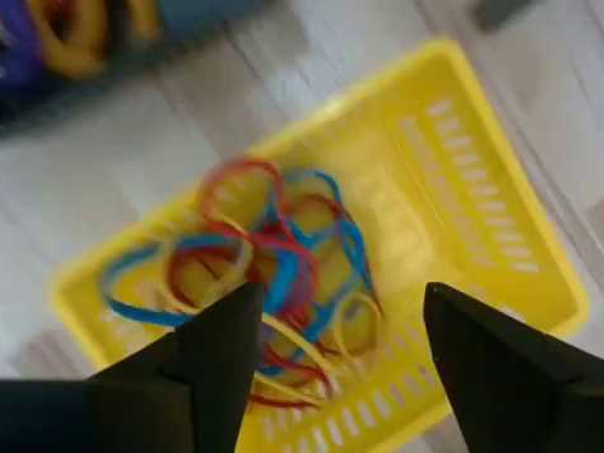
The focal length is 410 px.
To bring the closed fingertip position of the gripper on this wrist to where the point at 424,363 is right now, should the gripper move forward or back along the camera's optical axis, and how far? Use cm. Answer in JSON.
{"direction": "forward", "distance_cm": 5.8}

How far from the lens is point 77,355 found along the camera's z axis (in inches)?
7.37

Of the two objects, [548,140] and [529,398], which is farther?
[548,140]

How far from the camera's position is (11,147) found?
0.575 ft

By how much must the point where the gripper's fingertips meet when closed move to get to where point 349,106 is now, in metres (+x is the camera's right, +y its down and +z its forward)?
(0.004, -0.057, 0.022)

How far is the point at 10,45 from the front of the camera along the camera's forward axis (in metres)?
0.139

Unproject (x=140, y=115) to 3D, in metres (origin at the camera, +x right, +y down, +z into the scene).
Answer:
(-0.071, -0.049, 0.179)

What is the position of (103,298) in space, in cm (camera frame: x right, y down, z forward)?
(-6.7, 2.5, 13.9)

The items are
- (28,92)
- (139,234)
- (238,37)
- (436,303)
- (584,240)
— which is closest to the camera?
(436,303)

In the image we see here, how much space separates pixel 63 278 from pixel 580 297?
17.4cm

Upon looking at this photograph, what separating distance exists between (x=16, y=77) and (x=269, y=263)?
0.118 metres

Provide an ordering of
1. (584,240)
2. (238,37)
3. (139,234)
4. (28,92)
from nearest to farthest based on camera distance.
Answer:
(139,234)
(28,92)
(238,37)
(584,240)

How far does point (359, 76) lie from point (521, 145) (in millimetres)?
86

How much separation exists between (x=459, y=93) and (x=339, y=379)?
0.128 meters

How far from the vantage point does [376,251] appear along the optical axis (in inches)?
7.58

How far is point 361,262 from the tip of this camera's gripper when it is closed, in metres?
0.078

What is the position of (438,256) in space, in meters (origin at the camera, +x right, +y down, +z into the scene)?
(0.066, 0.014, 0.195)

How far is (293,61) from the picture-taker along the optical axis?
0.183 meters

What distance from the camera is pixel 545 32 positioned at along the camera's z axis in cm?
19.1

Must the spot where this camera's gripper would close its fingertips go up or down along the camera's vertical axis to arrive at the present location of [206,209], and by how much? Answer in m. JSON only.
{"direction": "up", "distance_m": 0.024}

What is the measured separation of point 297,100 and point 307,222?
0.055 metres

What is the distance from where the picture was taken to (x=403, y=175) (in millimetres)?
189

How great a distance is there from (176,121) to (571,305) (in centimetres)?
17.3

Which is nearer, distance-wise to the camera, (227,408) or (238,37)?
(227,408)

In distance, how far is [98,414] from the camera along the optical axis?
37 millimetres

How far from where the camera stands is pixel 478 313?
3.24 inches

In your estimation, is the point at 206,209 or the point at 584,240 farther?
the point at 584,240
